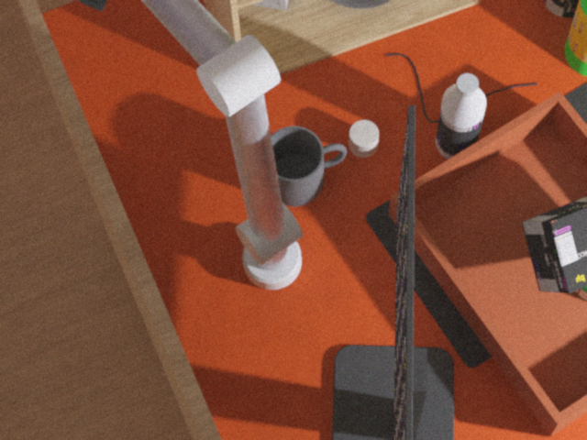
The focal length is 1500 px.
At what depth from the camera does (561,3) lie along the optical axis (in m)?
2.287

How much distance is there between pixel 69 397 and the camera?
10.148 feet

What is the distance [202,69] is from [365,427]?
2.169ft

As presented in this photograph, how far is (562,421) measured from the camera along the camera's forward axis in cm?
202.0

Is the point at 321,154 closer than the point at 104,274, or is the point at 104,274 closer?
the point at 321,154

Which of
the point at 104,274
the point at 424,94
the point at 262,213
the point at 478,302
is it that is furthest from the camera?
the point at 104,274

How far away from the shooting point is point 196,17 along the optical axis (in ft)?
5.617

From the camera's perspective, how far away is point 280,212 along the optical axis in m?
1.985

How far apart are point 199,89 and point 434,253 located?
18.20 inches

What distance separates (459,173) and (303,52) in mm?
314

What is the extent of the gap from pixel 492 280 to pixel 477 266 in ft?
0.103

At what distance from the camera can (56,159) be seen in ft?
10.791

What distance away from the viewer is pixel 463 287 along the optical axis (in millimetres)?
2092

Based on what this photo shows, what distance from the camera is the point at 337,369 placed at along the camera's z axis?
2122 millimetres

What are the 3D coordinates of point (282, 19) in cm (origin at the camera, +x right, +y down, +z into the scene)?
(-1.8, -31.2, 232.9)

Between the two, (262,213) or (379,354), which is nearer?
(262,213)

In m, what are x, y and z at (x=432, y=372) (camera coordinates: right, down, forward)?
(0.196, 0.216, 2.117)

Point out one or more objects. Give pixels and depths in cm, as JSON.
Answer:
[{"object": "mug", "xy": [301, 163], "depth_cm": 224.5}]
